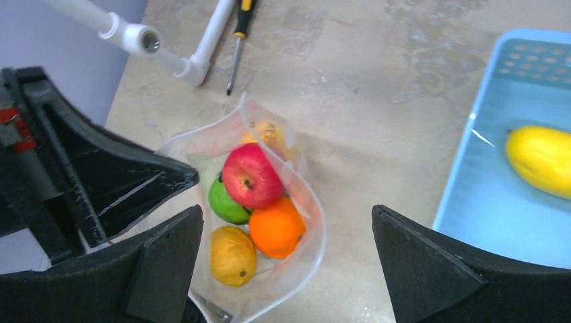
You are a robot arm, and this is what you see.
Prompt: The red apple near (250,177) — depth? In inches, please. Number only.
Response: 12.2

Prompt: Where does the red apple near (250,177) sit laterally compared with the fingertips? In inches, please. Number only. Count right as positive.
Response: -1.6

